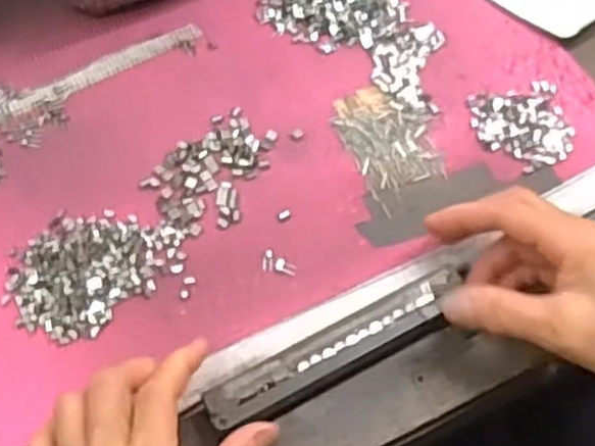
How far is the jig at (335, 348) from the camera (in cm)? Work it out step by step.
Edge pixels: (208, 416), (460, 284)
True size ~ 14.8 cm
Size in pixels = sqrt((460 - 208)**2 + (416 - 284)**2) = 284 px
Focal length ~ 790 px
Depth = focal length * true size / size in pixels = 790 * 14.8 / 284 = 41.2 cm
